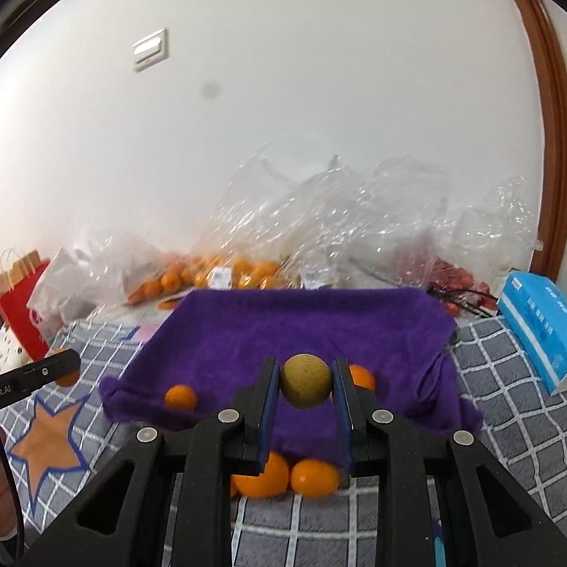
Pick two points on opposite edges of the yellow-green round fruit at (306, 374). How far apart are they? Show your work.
Real size ≈ 2.4 cm
Edges: (306, 353), (306, 408)
Size in pixels = 408 − 353 = 55 px
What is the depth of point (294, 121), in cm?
38.3
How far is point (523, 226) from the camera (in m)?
0.307
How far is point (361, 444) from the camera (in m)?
0.070
